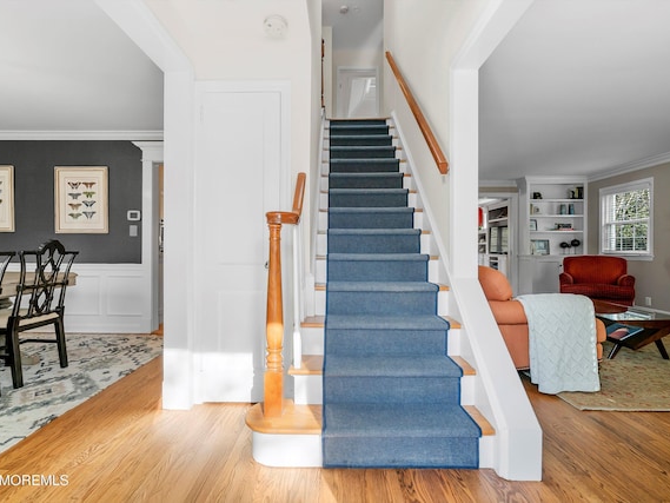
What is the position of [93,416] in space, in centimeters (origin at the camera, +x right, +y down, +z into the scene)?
(-145, 99, 230)

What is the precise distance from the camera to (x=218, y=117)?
2581 mm

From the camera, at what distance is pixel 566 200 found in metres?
7.89

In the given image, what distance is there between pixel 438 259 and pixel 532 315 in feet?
2.62

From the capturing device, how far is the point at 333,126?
4.91m

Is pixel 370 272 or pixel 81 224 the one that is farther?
pixel 81 224

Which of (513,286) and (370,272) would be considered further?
(513,286)

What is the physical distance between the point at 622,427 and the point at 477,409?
97 cm

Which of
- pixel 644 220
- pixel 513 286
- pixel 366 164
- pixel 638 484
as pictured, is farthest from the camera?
pixel 513 286

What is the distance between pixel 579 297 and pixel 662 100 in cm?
253

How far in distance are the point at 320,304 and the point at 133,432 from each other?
1.28m

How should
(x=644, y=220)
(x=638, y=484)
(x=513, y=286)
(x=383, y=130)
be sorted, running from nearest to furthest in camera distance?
(x=638, y=484), (x=383, y=130), (x=644, y=220), (x=513, y=286)

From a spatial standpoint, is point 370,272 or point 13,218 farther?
point 13,218

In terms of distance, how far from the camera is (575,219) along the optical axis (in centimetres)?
798

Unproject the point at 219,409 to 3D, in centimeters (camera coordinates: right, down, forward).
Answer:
(-73, 100, 246)

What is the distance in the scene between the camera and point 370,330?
7.50 ft

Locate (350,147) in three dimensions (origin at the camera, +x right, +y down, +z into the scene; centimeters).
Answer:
(16, -111, 417)

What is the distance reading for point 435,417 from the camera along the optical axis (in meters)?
1.89

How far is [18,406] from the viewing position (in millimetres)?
2402

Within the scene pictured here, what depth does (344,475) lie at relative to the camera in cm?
174

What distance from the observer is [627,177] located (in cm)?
685

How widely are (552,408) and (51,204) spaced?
552 centimetres

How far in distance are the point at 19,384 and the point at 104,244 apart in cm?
229
